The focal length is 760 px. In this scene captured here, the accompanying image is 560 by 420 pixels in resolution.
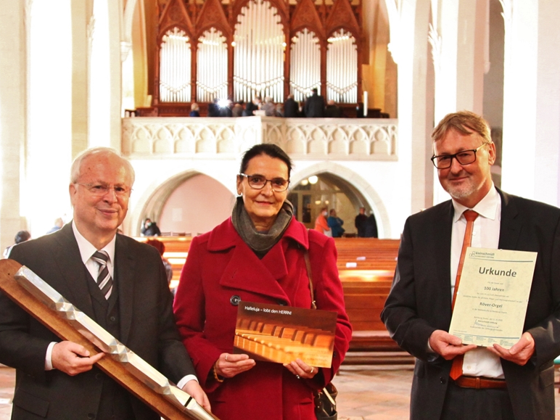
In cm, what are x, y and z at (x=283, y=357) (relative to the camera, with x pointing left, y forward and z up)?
(-1, 230, -45)

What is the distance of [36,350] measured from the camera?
7.06 feet

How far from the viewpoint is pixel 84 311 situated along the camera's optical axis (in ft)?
7.39

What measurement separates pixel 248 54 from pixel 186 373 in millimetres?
21698

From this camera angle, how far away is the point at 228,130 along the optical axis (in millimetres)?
20197

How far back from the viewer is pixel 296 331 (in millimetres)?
2303

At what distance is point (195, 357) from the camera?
2.39 metres

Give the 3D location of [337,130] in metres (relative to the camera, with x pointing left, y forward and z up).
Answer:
(-1.53, 20.21, 2.12)

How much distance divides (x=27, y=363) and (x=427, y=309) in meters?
1.21

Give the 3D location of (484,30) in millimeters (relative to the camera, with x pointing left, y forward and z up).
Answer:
(-3569, 13306, 3132)

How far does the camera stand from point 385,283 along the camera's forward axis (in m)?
8.28

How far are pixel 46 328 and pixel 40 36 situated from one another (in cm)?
1539

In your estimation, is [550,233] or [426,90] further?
[426,90]

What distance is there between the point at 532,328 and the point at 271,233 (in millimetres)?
849

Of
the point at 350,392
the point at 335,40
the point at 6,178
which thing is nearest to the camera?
the point at 350,392

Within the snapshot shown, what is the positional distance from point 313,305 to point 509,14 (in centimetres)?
824

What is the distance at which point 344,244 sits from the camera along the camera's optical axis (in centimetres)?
1572

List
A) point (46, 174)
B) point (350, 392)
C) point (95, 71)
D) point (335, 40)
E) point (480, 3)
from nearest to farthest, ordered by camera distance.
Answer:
point (350, 392), point (480, 3), point (46, 174), point (95, 71), point (335, 40)

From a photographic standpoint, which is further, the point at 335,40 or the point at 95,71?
the point at 335,40

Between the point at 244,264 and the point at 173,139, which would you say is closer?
the point at 244,264

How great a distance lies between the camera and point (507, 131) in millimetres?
7530

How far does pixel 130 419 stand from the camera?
2301 mm

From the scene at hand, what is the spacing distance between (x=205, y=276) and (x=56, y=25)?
14877mm
